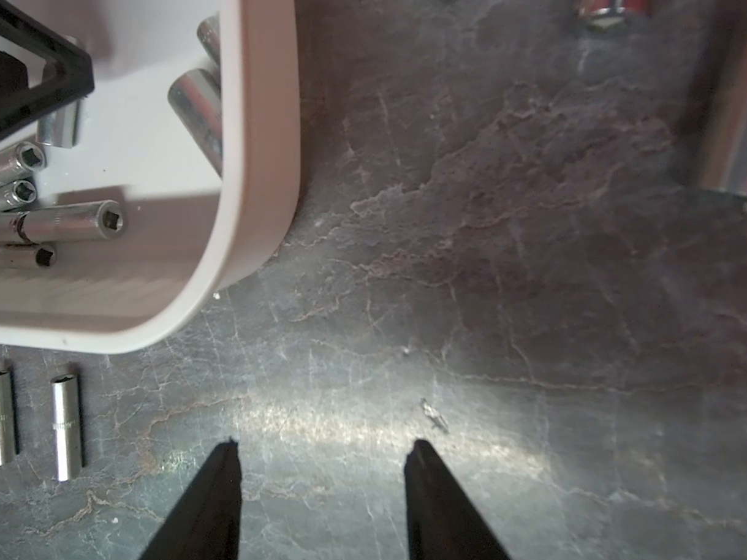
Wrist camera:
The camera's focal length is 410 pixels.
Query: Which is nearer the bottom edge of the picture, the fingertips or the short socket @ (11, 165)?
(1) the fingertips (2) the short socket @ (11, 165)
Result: 1
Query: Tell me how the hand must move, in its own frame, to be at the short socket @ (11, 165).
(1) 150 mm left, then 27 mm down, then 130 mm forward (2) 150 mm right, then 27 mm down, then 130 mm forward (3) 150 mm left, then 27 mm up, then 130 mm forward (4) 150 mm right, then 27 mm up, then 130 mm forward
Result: 3
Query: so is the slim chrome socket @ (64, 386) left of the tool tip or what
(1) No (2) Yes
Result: 2
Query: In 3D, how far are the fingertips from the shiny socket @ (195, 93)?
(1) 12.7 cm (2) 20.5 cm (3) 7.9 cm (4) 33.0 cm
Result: 1
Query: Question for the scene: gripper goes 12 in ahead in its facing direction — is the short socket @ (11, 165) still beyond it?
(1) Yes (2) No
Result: 2
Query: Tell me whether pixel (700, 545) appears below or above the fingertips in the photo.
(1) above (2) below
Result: 2
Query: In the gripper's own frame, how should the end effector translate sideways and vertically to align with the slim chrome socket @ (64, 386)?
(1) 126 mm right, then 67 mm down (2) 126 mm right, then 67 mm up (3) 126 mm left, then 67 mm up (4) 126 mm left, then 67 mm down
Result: 4
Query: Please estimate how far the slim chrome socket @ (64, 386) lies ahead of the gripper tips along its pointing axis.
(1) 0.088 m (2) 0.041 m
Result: 1
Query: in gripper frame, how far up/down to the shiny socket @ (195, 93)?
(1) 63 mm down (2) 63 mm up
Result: 2
